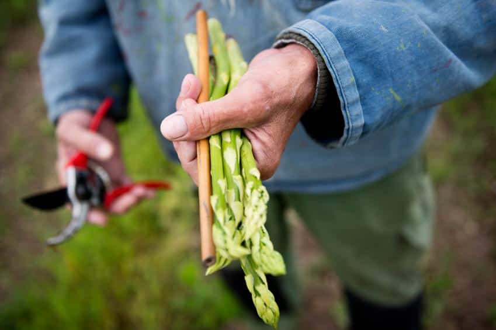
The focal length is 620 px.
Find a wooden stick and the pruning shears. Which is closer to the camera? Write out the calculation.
Wooden stick: at (203, 147), depth ≈ 53.4 cm
Pruning shears: at (84, 187), depth ≈ 77.1 cm
Compare the depths: 53.4 < 77.1
Closer to the camera: wooden stick
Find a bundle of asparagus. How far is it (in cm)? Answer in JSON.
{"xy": [238, 184], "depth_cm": 52.6}
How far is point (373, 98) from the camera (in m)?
0.54
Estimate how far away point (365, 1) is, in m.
0.54
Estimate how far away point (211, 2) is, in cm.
64.4
